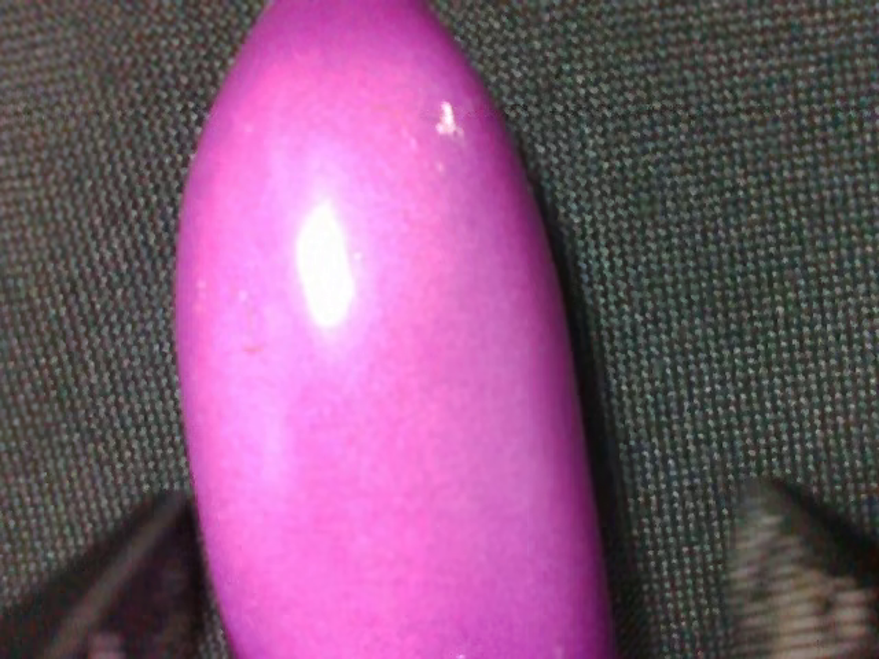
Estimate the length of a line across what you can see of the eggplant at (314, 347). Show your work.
True size ≈ 4.5 cm
Edges: (178, 367), (563, 312)
Size in the image = sqrt((563 - 178)^2 + (367 - 312)^2) = 389 px
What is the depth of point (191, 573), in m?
0.109
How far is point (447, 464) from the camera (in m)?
0.086
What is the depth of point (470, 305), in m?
0.087
